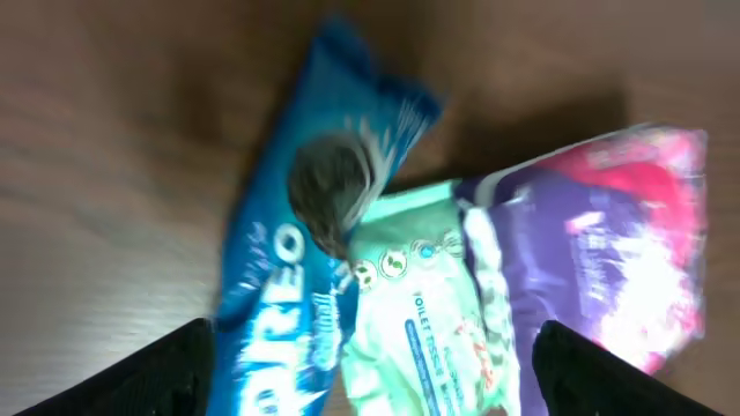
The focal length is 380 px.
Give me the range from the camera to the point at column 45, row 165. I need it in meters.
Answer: 0.131 meters
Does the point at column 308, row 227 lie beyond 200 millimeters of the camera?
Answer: no
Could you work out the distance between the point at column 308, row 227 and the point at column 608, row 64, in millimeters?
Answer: 218 millimeters
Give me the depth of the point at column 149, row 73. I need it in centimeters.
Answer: 13.8 centimeters
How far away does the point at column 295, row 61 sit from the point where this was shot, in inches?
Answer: 6.2 inches
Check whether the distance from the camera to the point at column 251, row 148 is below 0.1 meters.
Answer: no
